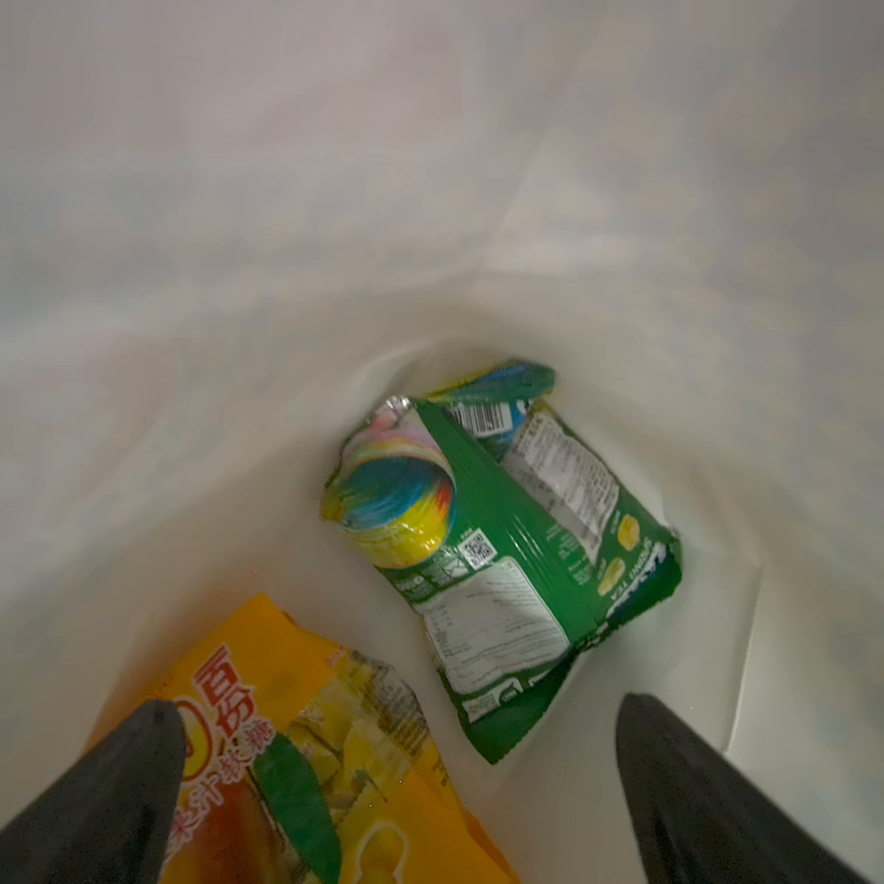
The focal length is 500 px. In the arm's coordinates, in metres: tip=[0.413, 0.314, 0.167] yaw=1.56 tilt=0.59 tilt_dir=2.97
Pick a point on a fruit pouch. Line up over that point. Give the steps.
Fruit pouch: at (317, 793)
Where the gripper would land: (360, 590)
Offset right in the picture ≈ -0.018 m
Offset up in the picture ≈ -0.065 m
Picture right, in the arm's axes = (cos(yaw), sin(yaw)) = (cos(1.56), sin(1.56)) = (0.011, 1.000)
Picture up, in the arm's axes = (-sin(yaw), cos(yaw)) = (-1.000, 0.011)
Move = offset right × picture right + offset up × picture up = -0.018 × (0.011, 1.000) + (-0.065) × (-1.000, 0.011) = (0.065, -0.019) m
New position = tip + move = (0.413, 0.314) + (0.065, -0.019) = (0.478, 0.295) m
Length of the move = √(0.065² + (-0.019)²) = 0.068 m
Lined up before the move (within 0.02 m)? 0.068 ≥ 0.02, so no
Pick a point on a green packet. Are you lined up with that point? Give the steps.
Green packet: at (474, 499)
Where the gripper would land: (360, 590)
Offset right in the picture ≈ 0.047 m
Offset up in the picture ≈ 0.041 m
Picture right, in the arm's axes = (cos(yaw), sin(yaw)) = (cos(1.56), sin(1.56)) = (0.011, 1.000)
Picture up, in the arm's axes = (-sin(yaw), cos(yaw)) = (-1.000, 0.011)
Move = offset right × picture right + offset up × picture up = 0.047 × (0.011, 1.000) + 0.041 × (-1.000, 0.011) = (-0.040, 0.047) m
New position = tip + move = (0.413, 0.314) + (-0.040, 0.047) = (0.373, 0.361) m
Length of the move = √((-0.040)² + 0.047²) = 0.062 m
Lined up (within 0.02 m)? 0.062 ≥ 0.02, so no
